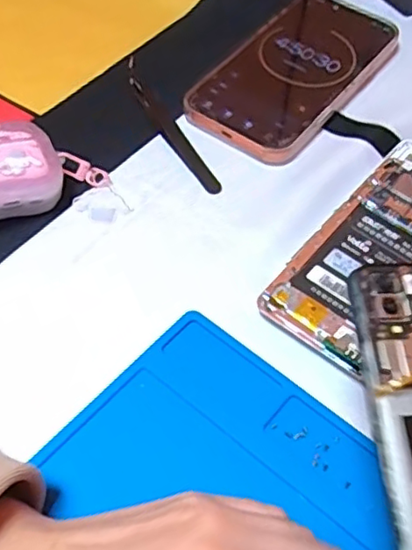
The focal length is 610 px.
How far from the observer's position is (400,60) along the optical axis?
45.7cm

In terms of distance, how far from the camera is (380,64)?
443 mm

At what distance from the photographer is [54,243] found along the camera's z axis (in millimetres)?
342

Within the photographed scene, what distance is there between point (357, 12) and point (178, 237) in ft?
0.79

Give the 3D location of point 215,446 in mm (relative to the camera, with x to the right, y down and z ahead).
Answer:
(4, 79, 279)

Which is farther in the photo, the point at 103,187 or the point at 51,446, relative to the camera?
the point at 103,187

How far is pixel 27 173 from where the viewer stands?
336 millimetres

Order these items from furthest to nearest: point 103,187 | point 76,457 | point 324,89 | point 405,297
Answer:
point 324,89 > point 103,187 > point 76,457 > point 405,297

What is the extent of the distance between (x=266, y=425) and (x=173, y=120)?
8.48 inches

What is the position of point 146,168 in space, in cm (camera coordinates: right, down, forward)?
(-3.6, -6.5, 38.2)

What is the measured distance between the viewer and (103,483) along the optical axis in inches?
10.53

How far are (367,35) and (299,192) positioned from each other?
0.15 metres

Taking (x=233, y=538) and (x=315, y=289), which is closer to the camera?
(x=233, y=538)

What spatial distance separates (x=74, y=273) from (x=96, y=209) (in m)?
0.04

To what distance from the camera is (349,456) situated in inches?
10.85

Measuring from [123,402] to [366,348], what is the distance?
0.13m

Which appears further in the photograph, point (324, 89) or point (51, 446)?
point (324, 89)

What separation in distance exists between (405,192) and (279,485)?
0.610 ft

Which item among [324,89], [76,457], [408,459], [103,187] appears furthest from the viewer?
[324,89]

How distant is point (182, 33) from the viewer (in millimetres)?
461

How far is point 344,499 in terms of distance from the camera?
0.862 feet

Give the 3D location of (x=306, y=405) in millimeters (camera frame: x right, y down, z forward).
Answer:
(48, 63, 289)

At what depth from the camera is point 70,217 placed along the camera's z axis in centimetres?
35.4
